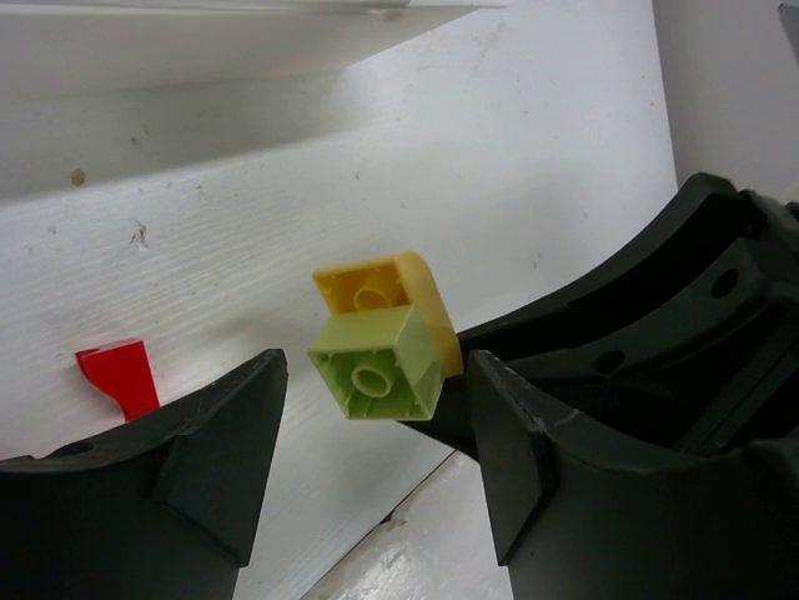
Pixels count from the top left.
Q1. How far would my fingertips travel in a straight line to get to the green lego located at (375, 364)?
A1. 0.003 metres

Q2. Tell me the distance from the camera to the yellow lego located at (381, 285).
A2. 0.151 metres

